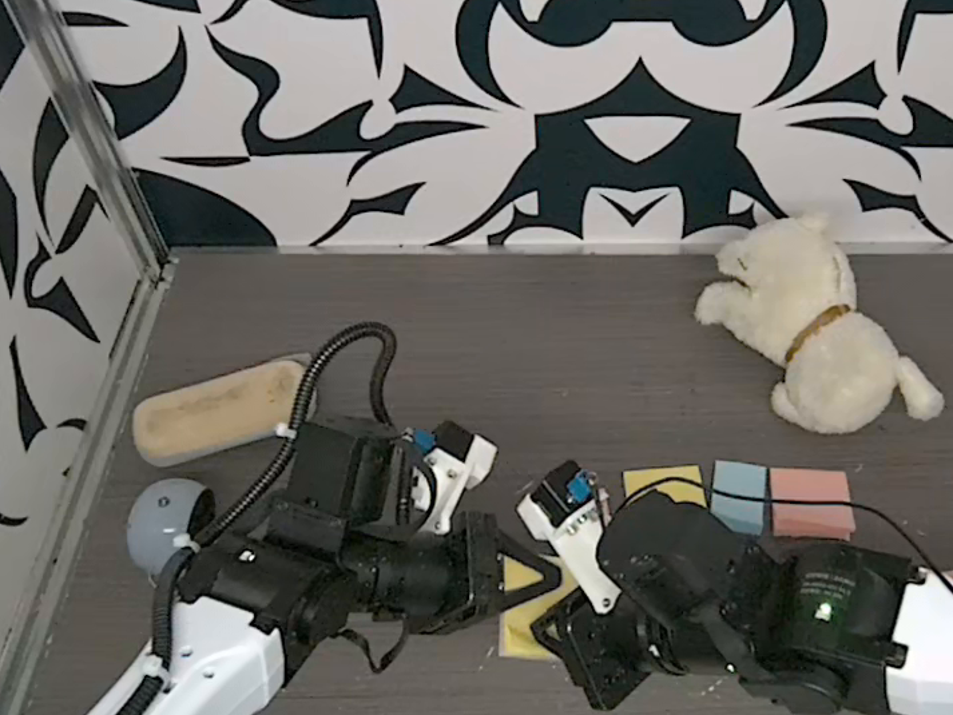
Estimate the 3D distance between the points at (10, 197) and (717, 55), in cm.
72.2
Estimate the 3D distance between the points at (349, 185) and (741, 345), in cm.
49.3
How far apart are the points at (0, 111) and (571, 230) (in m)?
0.62
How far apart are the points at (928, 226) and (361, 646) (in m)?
0.89
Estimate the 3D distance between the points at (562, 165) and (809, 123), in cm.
28.1
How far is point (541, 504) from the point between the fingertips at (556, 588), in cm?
13.7
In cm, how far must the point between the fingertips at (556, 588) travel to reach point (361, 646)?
16.7
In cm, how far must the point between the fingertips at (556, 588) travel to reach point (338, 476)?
21.5
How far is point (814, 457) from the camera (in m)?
1.03
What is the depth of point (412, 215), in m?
1.22
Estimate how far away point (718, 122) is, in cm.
113.3
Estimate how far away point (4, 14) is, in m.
0.97
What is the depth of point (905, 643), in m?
0.50
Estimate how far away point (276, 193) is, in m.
1.19
